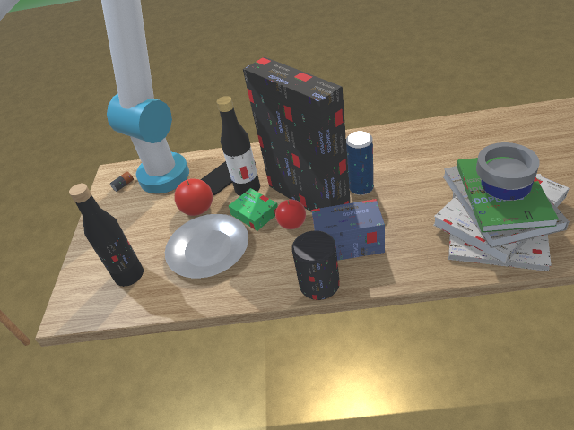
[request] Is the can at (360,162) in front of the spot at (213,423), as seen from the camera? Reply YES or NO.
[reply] YES.
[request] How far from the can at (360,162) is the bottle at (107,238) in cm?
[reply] 50.1
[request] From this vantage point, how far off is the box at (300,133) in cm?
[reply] 87.8
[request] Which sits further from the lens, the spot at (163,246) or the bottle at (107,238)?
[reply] spot at (163,246)
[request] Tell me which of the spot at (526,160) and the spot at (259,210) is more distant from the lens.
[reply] spot at (259,210)
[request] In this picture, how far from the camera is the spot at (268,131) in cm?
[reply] 95.8
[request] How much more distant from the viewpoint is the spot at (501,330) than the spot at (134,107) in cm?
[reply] 76.4
